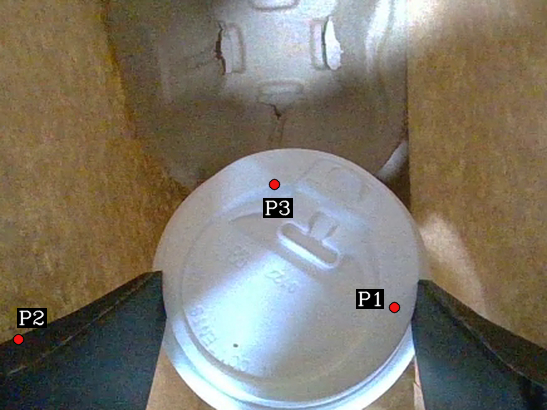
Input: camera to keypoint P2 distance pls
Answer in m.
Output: 0.096
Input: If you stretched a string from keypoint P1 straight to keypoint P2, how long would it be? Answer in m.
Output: 0.085
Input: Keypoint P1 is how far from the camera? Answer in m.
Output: 0.123
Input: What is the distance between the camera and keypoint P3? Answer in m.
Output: 0.130
